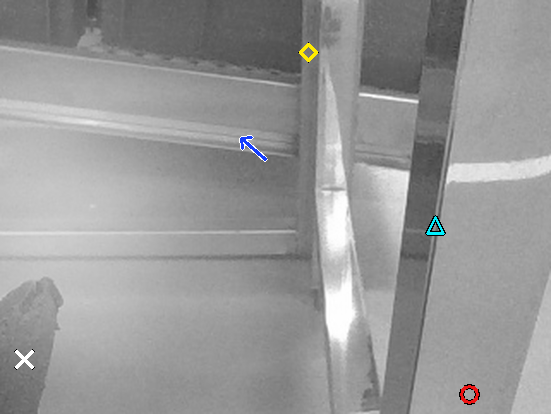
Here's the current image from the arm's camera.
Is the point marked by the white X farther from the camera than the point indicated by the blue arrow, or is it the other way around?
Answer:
point indicated by the blue arrow
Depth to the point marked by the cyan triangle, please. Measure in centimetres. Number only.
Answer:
20
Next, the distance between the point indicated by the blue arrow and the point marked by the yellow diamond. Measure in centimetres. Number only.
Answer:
18
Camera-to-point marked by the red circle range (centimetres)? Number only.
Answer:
25
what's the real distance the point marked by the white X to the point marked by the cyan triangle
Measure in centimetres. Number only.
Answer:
13
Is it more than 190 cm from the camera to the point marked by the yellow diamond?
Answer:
no
